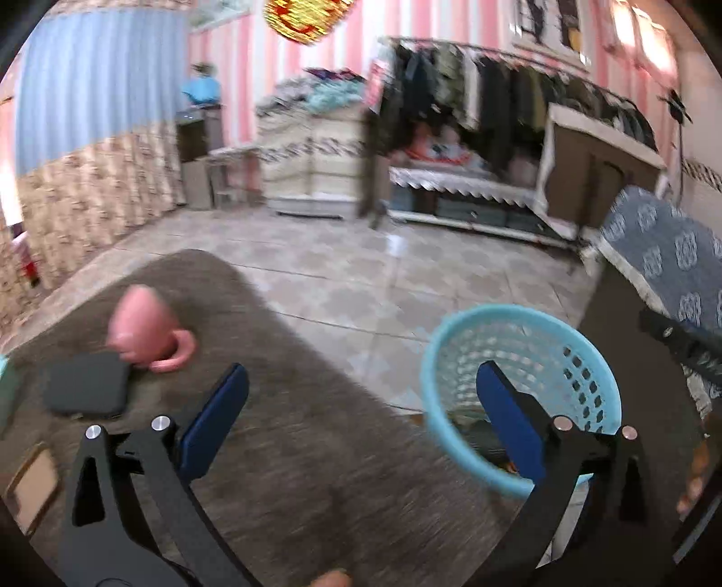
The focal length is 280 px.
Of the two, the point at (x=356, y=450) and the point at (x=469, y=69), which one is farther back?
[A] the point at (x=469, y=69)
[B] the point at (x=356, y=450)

A

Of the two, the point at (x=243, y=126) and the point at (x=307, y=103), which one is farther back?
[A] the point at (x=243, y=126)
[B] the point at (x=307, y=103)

A

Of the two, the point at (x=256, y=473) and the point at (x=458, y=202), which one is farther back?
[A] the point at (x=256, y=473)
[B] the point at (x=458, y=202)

B

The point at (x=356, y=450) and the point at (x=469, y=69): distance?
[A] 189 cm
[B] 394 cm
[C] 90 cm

A

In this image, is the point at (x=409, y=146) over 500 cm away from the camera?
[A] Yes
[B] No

B

